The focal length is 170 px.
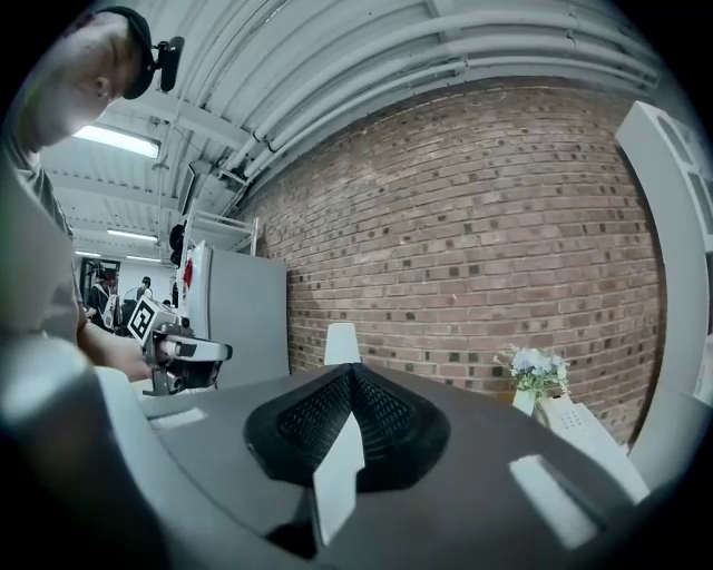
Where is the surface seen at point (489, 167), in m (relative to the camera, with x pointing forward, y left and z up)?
(0.541, -0.592, 0.518)

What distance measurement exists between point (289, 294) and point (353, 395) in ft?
3.915

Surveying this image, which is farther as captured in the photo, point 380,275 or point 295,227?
point 295,227

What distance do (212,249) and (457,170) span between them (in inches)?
48.96

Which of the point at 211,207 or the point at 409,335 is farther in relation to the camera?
the point at 211,207

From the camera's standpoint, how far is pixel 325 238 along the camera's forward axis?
1.019 metres

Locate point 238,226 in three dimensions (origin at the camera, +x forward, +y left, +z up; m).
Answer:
(1.535, 1.254, 0.613)

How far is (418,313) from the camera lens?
703 mm

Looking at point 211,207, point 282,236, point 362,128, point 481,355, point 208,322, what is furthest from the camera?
point 211,207

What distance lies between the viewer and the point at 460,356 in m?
0.594

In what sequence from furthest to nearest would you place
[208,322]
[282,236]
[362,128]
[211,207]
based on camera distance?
[211,207] → [282,236] → [362,128] → [208,322]

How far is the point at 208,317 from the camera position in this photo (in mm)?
656

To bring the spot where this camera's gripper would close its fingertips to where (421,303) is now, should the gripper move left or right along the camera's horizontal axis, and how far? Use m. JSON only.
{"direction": "right", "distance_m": 0.289}

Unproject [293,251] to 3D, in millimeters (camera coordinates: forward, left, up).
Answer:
(1191, 465, 243)

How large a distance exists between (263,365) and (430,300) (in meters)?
0.994

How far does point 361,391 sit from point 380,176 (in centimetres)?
100.3

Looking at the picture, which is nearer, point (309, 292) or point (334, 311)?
point (334, 311)

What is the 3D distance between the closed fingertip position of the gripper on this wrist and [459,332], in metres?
0.671

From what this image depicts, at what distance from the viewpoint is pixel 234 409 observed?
0.146ft

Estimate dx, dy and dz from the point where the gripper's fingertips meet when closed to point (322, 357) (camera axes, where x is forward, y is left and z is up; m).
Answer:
(0.879, 0.204, -0.408)

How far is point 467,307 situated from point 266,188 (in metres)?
2.063

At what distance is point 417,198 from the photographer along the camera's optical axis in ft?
2.380

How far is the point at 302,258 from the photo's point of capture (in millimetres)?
1128

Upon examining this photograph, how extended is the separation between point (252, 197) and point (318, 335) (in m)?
1.926

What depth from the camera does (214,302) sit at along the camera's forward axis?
687 mm

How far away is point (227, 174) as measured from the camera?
134.4cm

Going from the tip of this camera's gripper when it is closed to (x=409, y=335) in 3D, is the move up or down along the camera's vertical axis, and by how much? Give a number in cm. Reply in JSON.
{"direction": "down", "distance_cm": 18.0}
